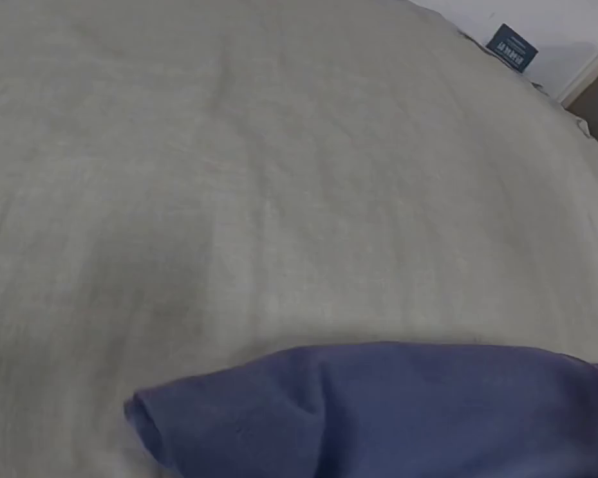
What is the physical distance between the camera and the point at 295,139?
21.4cm

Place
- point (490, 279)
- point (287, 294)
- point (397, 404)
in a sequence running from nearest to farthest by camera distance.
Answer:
point (397, 404)
point (287, 294)
point (490, 279)

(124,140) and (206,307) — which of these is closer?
(206,307)

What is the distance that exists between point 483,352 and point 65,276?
0.616 feet

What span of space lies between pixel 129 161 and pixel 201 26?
174mm

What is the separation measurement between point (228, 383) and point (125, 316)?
0.146ft

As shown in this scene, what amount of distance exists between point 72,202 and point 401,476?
6.82 inches

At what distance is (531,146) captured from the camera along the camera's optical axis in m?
0.453

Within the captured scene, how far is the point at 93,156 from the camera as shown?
0.502ft

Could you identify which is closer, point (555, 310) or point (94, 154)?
point (94, 154)

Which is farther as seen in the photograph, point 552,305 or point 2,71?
point 552,305

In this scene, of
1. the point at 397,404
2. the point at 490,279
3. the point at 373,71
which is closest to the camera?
the point at 397,404

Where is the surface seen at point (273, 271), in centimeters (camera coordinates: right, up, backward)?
(-1.1, -1.4, -15.4)

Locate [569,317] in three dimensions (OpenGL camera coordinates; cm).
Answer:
(23.7, -5.3, -25.8)

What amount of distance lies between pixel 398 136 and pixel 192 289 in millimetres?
205

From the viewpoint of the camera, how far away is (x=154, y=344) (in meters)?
0.116

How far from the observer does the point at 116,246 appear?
13.1cm

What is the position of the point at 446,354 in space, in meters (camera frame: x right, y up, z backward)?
(0.065, -0.048, -0.146)

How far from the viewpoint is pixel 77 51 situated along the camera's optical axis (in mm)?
198

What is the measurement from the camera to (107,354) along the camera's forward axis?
0.350 feet

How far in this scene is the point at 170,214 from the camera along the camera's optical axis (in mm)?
150

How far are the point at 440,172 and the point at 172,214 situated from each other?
0.670 ft

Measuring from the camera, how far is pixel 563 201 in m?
0.400
